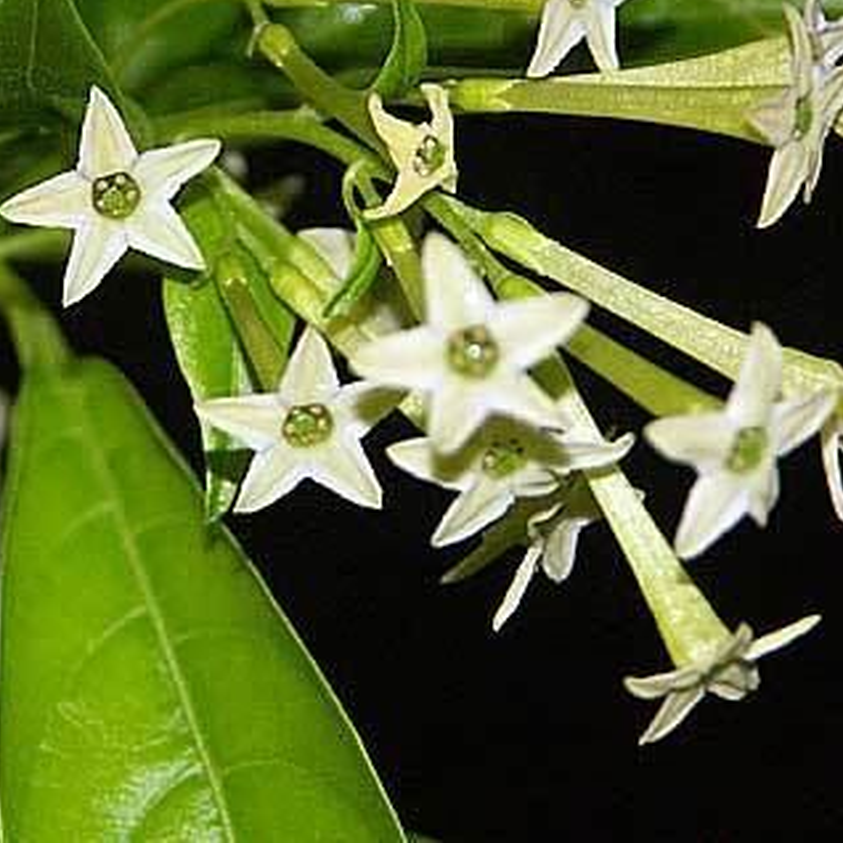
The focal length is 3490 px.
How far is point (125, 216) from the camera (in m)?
0.176
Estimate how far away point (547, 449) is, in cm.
17.0
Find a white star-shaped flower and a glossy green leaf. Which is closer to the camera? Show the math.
White star-shaped flower: at (473, 351), depth: about 16.1 cm
Glossy green leaf: at (221, 337), depth: about 18.2 cm
Compare the depths: 16.1 < 18.2
Answer: white star-shaped flower
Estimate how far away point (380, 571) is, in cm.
24.8
